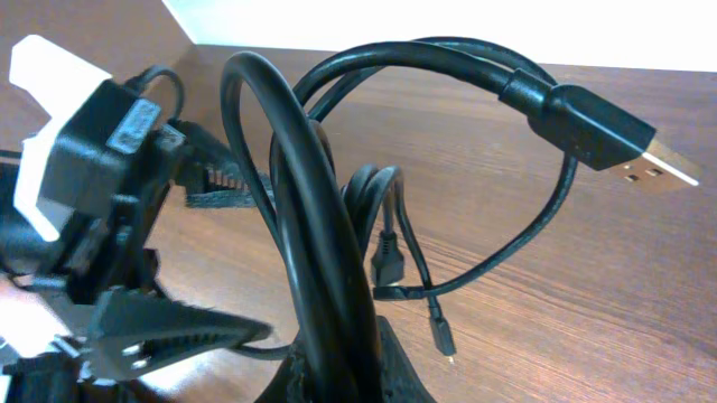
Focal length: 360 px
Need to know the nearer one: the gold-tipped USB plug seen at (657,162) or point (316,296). Point (316,296), it seems.
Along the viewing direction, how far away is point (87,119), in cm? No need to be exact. Its depth is about 14 cm.
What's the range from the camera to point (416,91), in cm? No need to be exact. Somewhere near 69 cm.
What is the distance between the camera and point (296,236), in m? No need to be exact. Roughly 0.07 m.
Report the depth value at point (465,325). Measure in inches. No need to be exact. It's roughly 17 in from the lens.
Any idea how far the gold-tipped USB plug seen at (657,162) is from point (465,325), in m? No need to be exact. Estimated: 0.39 m.
